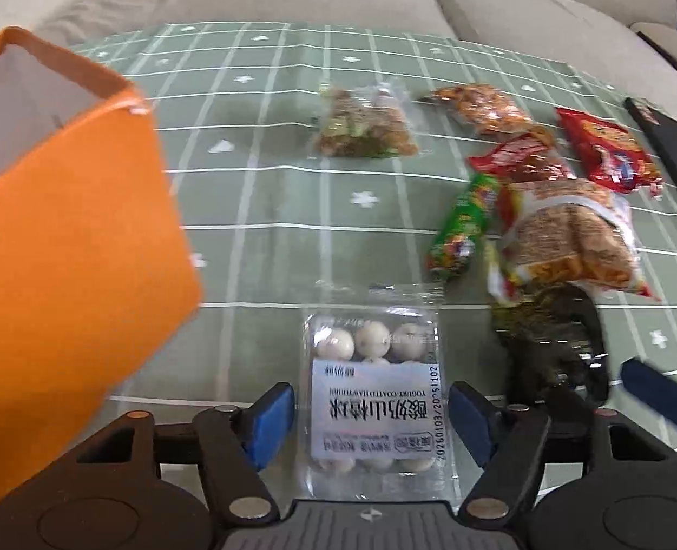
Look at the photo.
Prompt: What depth does the camera see the open orange box at x=44, y=237 at? In cm, please. Return JSON.
Response: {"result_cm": 8.9}

Prompt: Is the gap between the camera and the spot at x=584, y=188 smaller than 10 cm? Return JSON.
Response: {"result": false}

Prompt: From the camera, how far is the green checked tablecloth at x=271, y=204? In cm, please. Return JSON.
Response: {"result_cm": 22.5}

Prompt: Measured from the camera, is the spot at x=452, y=223 farther than the spot at x=664, y=57? Return JSON.
Response: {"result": false}

Prompt: What distance is there between the open orange box at x=44, y=237 and the green checked tablecloth at x=271, y=204? In cm, please. Return JSON.
Response: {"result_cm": 14.5}

Prompt: is the spot at x=30, y=365 behind the spot at x=59, y=91 depth-wise
Return JSON.
Response: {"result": false}

